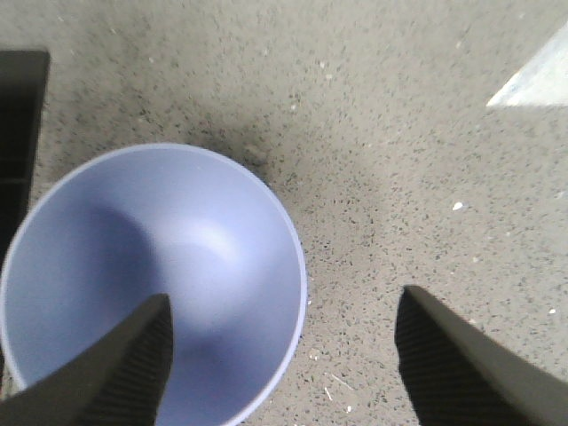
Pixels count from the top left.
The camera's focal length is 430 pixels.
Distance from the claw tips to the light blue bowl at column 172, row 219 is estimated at 171 millimetres.
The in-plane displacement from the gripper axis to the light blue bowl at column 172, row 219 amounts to 70 millimetres to the left and 33 millimetres down.
